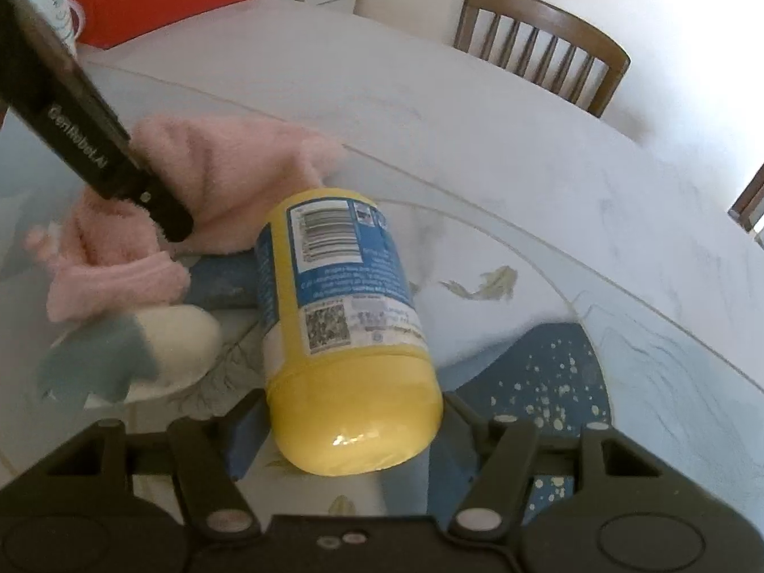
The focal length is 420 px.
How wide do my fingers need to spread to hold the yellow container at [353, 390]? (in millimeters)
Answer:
Looks like 51 millimeters.
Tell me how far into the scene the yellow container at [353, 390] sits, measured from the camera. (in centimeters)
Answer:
About 12 centimeters.
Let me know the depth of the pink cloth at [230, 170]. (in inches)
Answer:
Somewhere near 8 inches.
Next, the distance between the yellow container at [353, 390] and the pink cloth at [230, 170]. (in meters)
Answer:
About 0.14 meters, straight-line.
